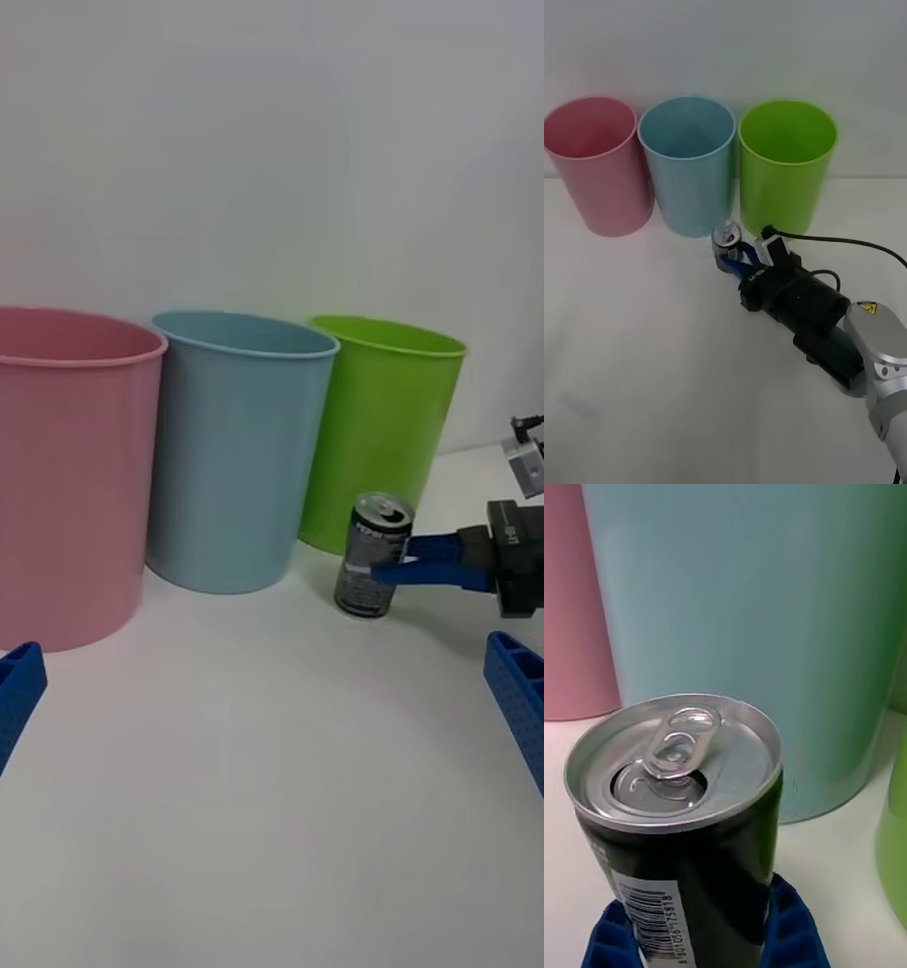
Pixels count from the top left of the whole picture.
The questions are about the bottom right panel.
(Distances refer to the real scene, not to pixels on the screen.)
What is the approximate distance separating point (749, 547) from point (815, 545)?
22 millimetres

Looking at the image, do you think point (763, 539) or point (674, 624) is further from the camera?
point (674, 624)

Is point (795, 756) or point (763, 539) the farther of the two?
point (795, 756)

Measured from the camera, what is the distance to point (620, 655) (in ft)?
0.702

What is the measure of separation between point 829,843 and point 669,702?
130 mm

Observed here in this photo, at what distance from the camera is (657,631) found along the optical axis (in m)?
0.185

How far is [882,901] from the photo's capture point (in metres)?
0.190

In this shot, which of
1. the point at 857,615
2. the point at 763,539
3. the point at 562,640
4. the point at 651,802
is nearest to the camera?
the point at 651,802

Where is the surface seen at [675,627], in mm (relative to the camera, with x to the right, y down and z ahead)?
(-19, -38, 179)

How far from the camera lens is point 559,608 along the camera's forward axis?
0.876 ft

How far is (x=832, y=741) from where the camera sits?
0.209 m

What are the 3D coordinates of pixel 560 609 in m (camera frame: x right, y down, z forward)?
(-0.097, -0.068, 0.267)

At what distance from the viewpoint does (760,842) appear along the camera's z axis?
0.105 meters

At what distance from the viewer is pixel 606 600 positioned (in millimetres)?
203

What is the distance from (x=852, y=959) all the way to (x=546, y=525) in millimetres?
252

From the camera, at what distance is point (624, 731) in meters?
0.120

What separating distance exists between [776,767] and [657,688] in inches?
4.31

